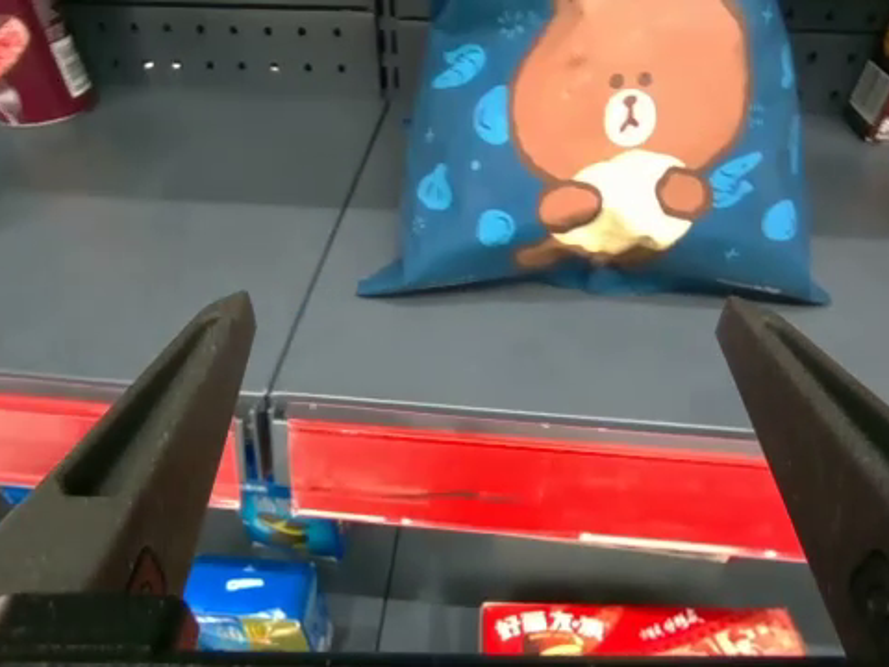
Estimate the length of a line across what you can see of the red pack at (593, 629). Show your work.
Physical size ~ 23.9 cm
Edges: (480, 629), (797, 629)
Size in the image = 797 - 480 = 317 px
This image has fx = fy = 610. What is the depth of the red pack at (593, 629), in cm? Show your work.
Depth = focal length * physical size / size in the image = 610 * 23.9 / 317 = 46.0 cm
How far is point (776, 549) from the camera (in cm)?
22.6
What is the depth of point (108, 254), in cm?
30.1
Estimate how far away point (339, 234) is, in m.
0.31
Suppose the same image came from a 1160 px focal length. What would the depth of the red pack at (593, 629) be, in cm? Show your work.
Depth = focal length * physical size / size in the image = 1160 * 23.9 / 317 = 87.5 cm
